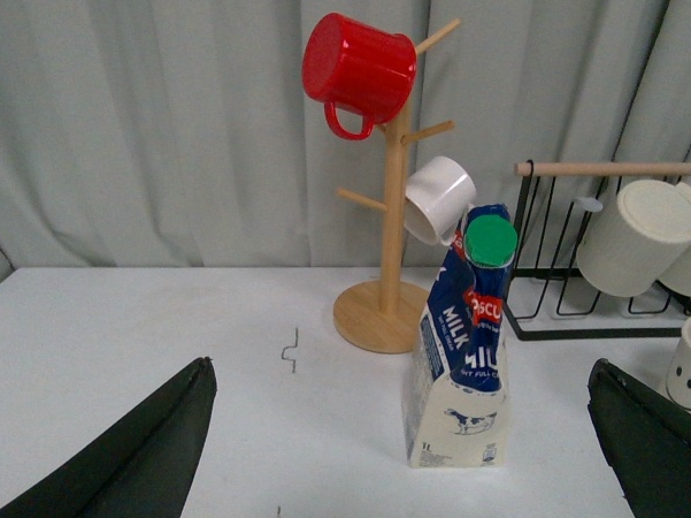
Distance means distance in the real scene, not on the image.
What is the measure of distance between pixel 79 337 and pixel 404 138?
15.99 inches

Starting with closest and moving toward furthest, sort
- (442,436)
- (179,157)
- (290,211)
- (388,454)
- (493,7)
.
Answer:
(442,436), (388,454), (493,7), (179,157), (290,211)

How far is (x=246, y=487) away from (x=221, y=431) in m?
0.061

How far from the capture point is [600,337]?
0.494 meters

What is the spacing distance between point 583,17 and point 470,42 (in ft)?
0.377

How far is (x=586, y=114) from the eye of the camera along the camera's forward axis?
486 millimetres

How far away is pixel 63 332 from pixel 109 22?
32.9 centimetres

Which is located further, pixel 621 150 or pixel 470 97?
pixel 621 150

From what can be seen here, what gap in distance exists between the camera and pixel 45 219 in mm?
581

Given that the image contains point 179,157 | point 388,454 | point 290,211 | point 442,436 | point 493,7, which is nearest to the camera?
point 442,436

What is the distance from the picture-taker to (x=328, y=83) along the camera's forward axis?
1.137 feet

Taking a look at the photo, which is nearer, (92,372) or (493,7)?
(493,7)

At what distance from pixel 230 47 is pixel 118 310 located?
0.324 m

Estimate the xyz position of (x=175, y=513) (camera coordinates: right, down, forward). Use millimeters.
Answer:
(-32, 47, 84)

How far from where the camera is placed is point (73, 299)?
1.856ft

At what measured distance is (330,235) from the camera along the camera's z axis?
0.581m

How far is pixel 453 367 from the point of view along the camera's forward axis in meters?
0.305

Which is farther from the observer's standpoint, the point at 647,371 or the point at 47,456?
the point at 647,371

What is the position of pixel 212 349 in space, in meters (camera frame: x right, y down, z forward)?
(-0.141, 0.096, 0.486)

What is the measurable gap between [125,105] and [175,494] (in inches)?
19.63

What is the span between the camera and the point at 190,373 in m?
0.090

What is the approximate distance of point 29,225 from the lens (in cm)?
58.0

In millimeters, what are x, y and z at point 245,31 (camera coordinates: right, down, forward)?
(-97, -220, 447)
